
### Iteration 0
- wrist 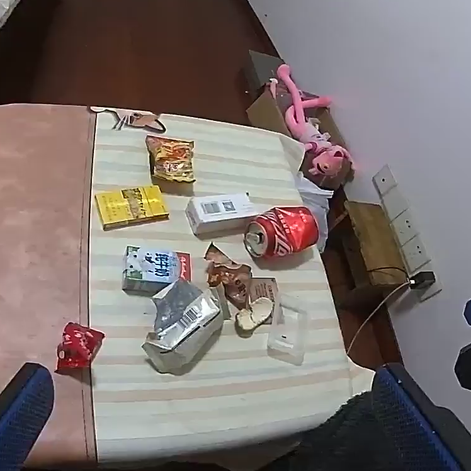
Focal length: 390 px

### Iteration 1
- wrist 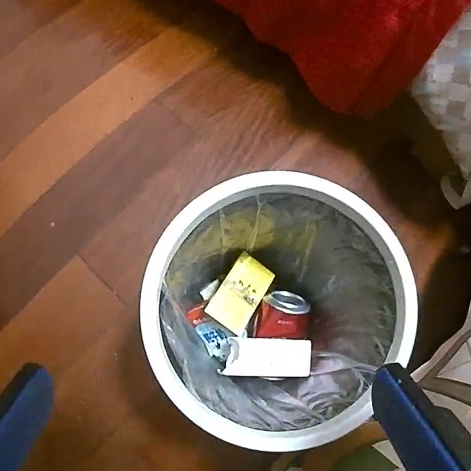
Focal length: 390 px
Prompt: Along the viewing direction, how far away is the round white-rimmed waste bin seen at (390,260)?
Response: 0.332 meters

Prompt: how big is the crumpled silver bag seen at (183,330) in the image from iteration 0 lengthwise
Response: 0.107 meters

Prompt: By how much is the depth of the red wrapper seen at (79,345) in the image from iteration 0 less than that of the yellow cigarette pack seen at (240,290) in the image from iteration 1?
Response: 0.076 meters

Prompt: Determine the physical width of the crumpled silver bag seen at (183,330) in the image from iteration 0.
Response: 0.074 meters

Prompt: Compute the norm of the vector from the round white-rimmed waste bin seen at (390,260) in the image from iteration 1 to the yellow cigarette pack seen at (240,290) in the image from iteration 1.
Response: 0.198 meters

